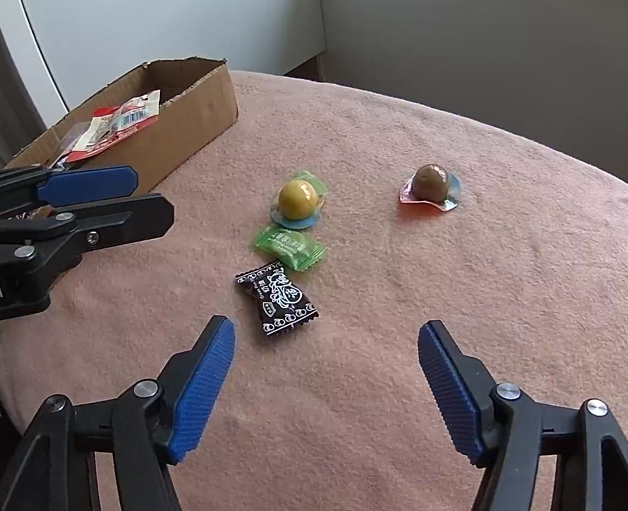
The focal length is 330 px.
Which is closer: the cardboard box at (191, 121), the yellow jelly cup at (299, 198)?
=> yellow jelly cup
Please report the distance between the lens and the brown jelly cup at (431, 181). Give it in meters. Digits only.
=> 0.204
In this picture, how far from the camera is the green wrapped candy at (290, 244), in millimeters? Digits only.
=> 199
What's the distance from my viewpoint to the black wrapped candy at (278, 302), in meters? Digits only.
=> 0.171
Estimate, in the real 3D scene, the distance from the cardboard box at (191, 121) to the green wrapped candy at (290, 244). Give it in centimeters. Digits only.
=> 15.3
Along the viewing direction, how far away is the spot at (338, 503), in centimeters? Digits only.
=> 11.5
